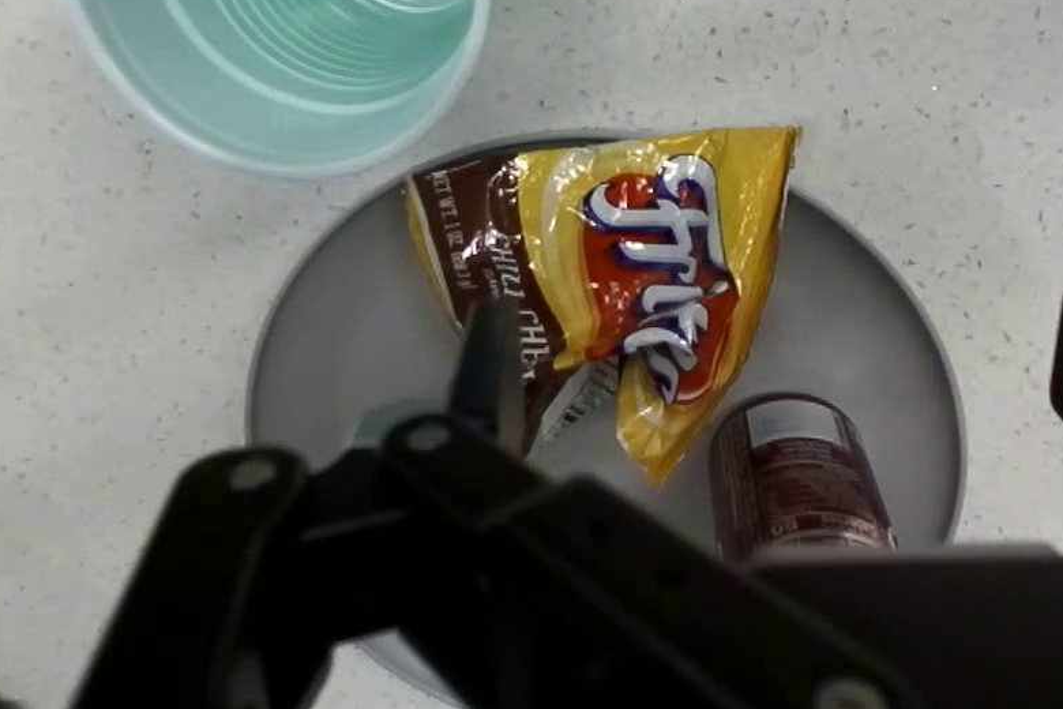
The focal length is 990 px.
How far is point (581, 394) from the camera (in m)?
0.349
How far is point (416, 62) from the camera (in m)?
0.271
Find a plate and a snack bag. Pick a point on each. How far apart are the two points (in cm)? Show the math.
Plate: at (359, 342), depth ≈ 37.0 cm
Snack bag: at (620, 233), depth ≈ 31.9 cm
Gap in the image plane ≈ 10.5 cm
Depth gap = 37.0 − 31.9 = 5.1 cm
Straight-line distance = √(gap in the image plane² + depth gap²) = √(10.5² + 5.1²) = 11.7 cm
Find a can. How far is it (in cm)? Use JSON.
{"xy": [789, 468], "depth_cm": 31.7}
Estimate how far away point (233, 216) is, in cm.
36.0
